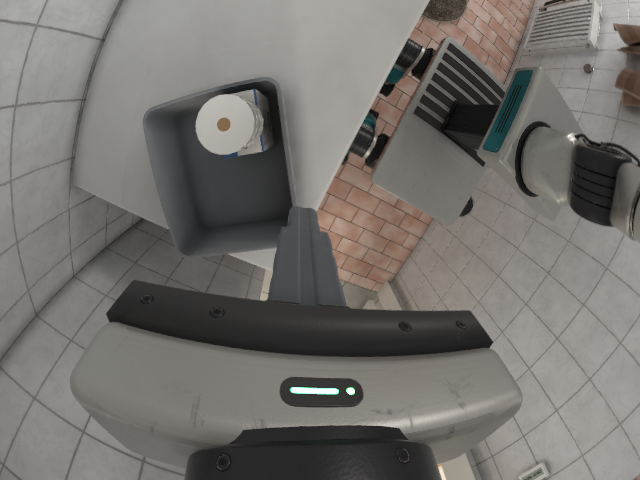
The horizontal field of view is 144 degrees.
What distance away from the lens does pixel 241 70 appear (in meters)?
0.38

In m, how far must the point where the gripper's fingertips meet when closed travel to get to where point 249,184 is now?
0.32

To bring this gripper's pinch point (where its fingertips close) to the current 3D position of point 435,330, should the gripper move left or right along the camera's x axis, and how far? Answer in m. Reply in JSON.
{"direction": "right", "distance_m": 0.053}

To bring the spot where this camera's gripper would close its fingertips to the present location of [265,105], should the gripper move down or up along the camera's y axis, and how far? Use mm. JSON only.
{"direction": "up", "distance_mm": 208}

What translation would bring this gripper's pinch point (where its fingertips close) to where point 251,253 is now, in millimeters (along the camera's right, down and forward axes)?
(-137, 45, 344)

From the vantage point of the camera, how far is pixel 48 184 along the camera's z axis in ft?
1.11

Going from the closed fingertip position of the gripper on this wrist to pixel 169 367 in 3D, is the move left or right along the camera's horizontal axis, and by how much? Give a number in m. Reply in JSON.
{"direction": "left", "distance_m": 0.020}

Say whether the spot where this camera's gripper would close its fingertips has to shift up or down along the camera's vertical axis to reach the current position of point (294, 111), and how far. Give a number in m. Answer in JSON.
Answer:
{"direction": "up", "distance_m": 0.222}

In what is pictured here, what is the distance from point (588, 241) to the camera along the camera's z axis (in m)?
0.53

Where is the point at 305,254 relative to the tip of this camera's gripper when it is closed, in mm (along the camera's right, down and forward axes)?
(7, 23, -75)

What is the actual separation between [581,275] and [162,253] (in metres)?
1.55

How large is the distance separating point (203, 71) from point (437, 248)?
1.39 meters

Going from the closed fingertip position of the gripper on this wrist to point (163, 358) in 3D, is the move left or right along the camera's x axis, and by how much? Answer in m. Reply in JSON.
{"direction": "left", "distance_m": 0.023}

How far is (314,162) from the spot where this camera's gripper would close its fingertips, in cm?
30.0

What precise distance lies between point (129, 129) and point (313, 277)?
1.823 ft

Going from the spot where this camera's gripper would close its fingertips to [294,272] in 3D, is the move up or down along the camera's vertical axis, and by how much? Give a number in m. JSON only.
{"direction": "down", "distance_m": 0.030}

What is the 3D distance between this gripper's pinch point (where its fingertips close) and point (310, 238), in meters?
0.06

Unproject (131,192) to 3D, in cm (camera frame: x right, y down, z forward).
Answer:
(-42.8, -10.8, 46.2)

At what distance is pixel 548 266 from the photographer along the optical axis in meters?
0.68

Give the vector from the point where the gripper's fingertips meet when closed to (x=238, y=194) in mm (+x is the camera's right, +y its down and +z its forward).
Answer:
(-149, -76, 281)
